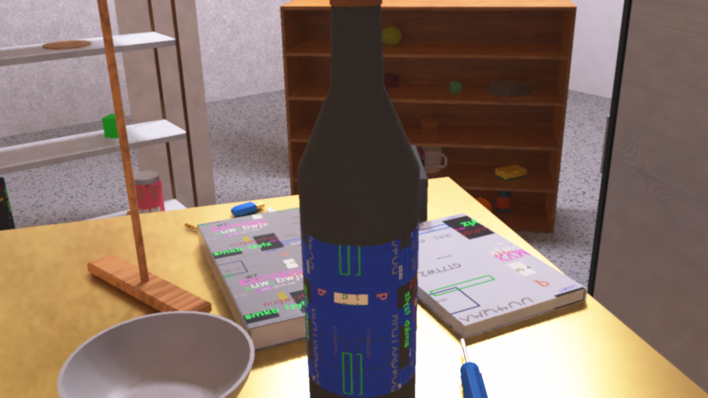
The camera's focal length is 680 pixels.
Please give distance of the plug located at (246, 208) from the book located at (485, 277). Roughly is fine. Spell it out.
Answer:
Three hundred seventeen millimetres
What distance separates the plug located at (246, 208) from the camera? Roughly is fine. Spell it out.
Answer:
Eight hundred twenty-two millimetres
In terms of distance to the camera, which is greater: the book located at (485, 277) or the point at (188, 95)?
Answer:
The point at (188, 95)
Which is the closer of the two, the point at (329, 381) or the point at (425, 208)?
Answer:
The point at (329, 381)
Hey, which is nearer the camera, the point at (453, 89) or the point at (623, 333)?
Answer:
The point at (623, 333)
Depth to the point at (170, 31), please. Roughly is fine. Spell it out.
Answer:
Two thousand one hundred forty-six millimetres
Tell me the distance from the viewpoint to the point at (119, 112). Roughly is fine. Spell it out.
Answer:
Five hundred eighty-five millimetres
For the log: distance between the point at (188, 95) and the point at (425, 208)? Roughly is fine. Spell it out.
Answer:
One thousand six hundred twenty-one millimetres
